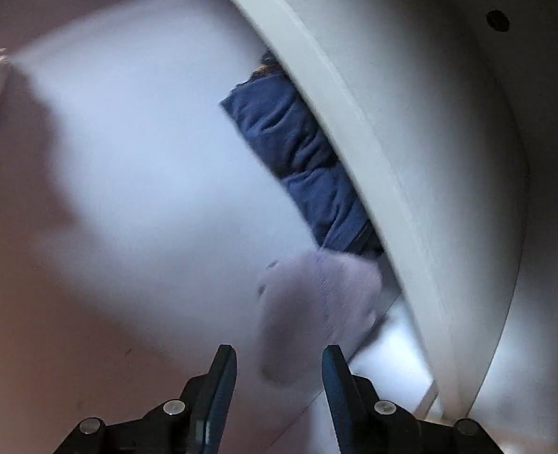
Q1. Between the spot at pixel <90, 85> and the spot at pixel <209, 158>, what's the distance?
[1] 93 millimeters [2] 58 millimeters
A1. 1

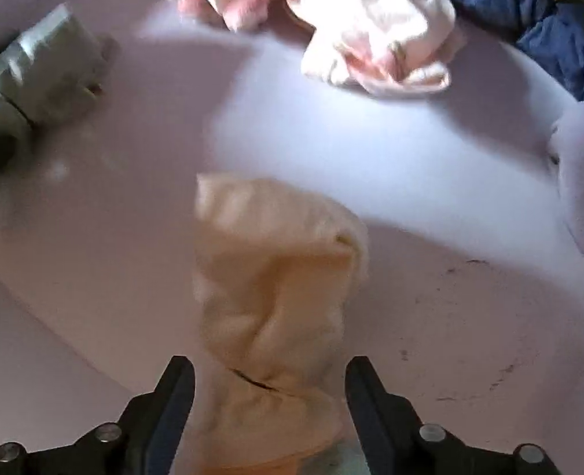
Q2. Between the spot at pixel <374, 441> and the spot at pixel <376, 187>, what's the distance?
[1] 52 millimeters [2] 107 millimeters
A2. 2

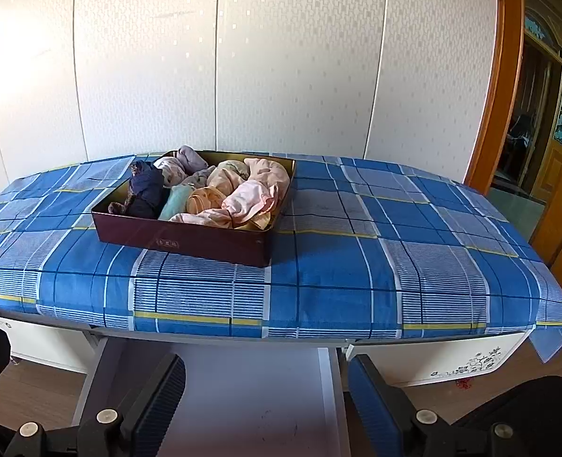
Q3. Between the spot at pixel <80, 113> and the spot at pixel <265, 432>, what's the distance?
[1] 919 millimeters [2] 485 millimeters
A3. 1

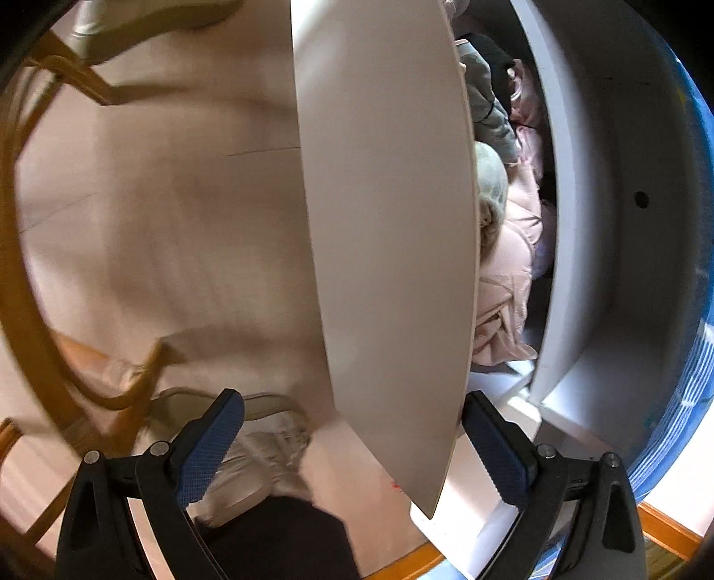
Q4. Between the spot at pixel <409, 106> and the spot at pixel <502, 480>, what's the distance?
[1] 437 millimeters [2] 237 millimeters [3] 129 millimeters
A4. 3

